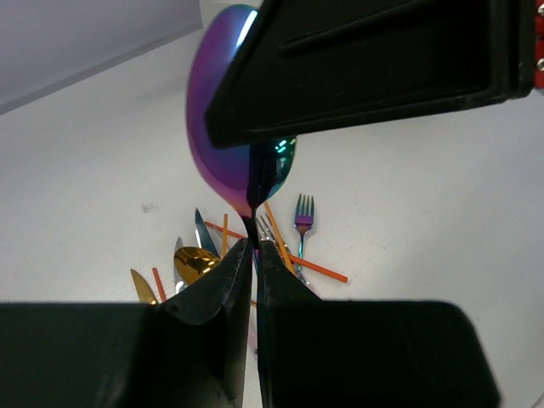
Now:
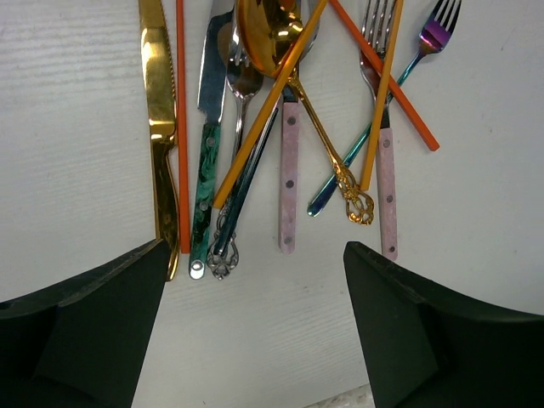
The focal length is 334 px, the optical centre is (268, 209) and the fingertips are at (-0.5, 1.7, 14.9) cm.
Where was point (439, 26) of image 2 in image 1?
[304, 216]
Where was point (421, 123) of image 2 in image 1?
[327, 271]
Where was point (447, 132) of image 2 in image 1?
[351, 265]
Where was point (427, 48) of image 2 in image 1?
[304, 230]
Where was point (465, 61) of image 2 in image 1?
[336, 220]
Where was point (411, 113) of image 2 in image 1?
[318, 268]
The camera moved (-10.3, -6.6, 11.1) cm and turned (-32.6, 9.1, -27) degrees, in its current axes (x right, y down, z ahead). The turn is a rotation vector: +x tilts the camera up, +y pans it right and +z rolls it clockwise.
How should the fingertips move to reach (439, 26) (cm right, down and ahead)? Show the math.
Same point in image 1: (304, 216)
Lens distortion: small
With the camera's turn undone = (304, 216) rotated by (32.6, -9.1, 27) degrees = (294, 20)
Shift in x = 294 - 439 = -145 px
Pixels from centre = 294 - 268 = 26 px
Depth = (focal length * move right - pixels from centre * move ahead) / shift = (334 * (-10.3) - 26 * 11.1) / (-145) = (-3440.2 - 288.6) / (-145) = -3728.8 / (-145) = 25.7 cm
Right of the camera: about 13.4 cm
Down from the camera: about -14.3 cm
From the fingertips = (right, down, depth) - fingertips = (13.4, -14.3, 25.7) - (-0.5, 1.7, 14.9) = (13.9, -16.0, 10.8) cm
If I closed now, would that point be between the fingertips? no
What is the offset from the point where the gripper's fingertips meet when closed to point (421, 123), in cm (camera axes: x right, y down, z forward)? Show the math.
Same point in image 1: (327, 271)
Lens distortion: small
With the camera's turn undone = (327, 271) rotated by (32.6, -9.1, 27) degrees = (286, 90)
Shift in x = 286 - 421 = -135 px
Pixels from centre = 286 - 268 = 18 px
Depth = (focal length * move right - pixels from centre * move ahead) / shift = (334 * (-10.3) - 18 * 11.1) / (-135) = (-3440.2 - 199.8) / (-135) = -3640 / (-135) = 27.0 cm
Right of the camera = (x - centre x) * depth / focal length = (421 - 268) * 27.0 / 334 = 12.4 cm
Down from the camera = (y - centre y) * depth / focal length = (123 - 209) * 27.0 / 334 = -7.0 cm
From the fingertips = (right, down, depth) - fingertips = (12.4, -7.0, 27.0) - (-0.5, 1.7, 14.9) = (12.9, -8.7, 12.1) cm
If I closed now, would that point be between the fingertips? no
